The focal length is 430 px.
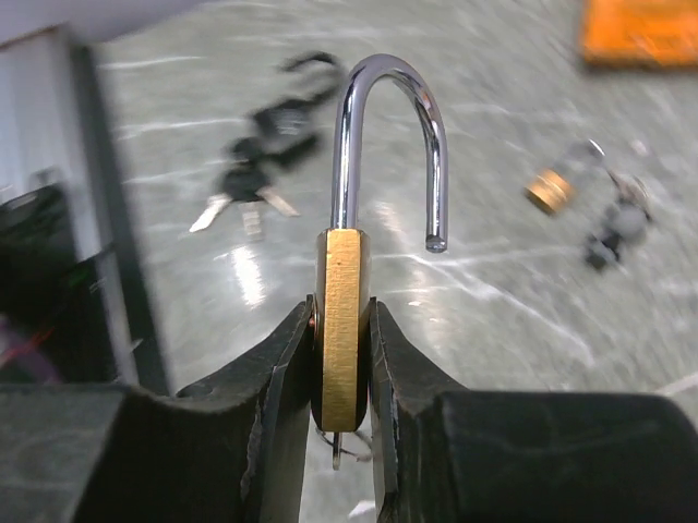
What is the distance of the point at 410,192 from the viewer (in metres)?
0.369

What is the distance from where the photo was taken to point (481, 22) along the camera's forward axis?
0.411m

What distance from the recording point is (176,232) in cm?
38.1

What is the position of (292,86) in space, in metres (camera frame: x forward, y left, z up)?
(0.412, 0.062, 0.166)

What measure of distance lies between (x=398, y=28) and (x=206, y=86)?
0.649 ft

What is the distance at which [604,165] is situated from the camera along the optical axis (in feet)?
1.174

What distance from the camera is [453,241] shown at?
1.155 feet

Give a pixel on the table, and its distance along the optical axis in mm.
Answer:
(491,316), 332 mm

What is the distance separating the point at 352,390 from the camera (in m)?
0.105

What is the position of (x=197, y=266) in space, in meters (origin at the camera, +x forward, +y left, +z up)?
(0.370, 0.137, -0.006)

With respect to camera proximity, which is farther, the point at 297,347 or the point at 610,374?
the point at 610,374

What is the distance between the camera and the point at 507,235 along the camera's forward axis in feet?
1.146

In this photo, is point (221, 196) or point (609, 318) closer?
point (609, 318)

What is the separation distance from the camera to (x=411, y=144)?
1.251 feet

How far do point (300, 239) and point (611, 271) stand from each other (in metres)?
0.250

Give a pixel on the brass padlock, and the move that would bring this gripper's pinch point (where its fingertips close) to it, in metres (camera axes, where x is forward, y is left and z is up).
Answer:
[344, 272], offset (-0.037, -0.002, 0.015)

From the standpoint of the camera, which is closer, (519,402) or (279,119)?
(519,402)

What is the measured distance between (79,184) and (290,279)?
0.233m

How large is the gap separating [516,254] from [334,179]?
259 mm
